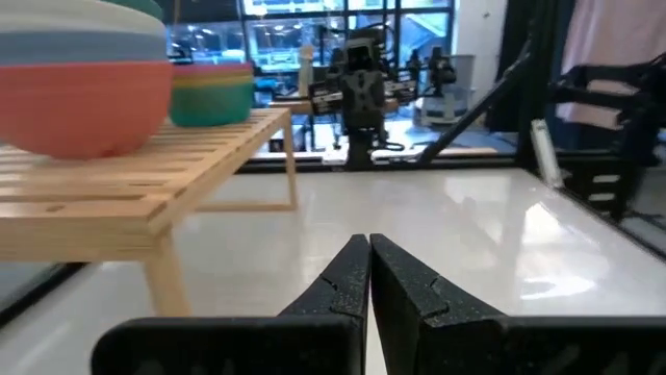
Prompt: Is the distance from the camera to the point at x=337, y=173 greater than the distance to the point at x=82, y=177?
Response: Yep

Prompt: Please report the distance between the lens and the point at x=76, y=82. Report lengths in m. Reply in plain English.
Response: The distance between the lens and the point at x=76, y=82 is 0.233 m.

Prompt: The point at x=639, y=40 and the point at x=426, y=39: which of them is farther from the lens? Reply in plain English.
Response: Of the point at x=639, y=40 and the point at x=426, y=39, the one with the larger depth is the point at x=426, y=39.

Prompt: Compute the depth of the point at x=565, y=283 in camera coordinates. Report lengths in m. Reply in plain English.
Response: Looking through the camera, the point at x=565, y=283 is about 0.397 m away.

